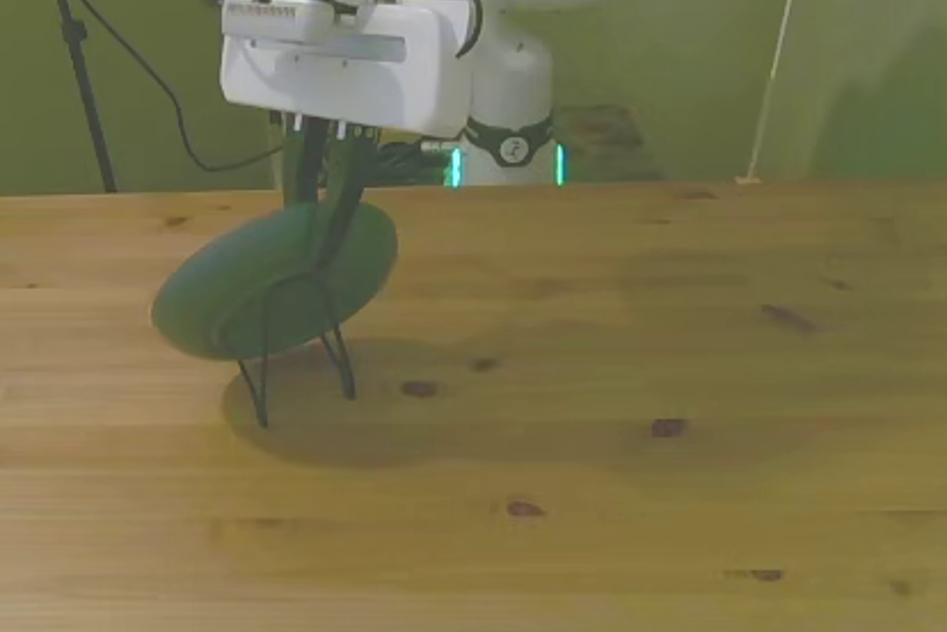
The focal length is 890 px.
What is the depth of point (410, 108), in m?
0.52
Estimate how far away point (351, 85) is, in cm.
55.4
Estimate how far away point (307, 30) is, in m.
0.58
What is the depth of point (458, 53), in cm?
52.1
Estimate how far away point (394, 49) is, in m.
0.53
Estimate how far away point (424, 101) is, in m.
0.52
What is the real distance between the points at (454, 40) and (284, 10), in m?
0.13
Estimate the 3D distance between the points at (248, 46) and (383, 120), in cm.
13.6
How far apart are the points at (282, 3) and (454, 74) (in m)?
0.14
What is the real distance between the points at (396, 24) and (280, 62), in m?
0.10
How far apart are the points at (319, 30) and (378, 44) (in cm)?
5.3
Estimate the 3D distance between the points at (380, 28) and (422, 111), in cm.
6.1
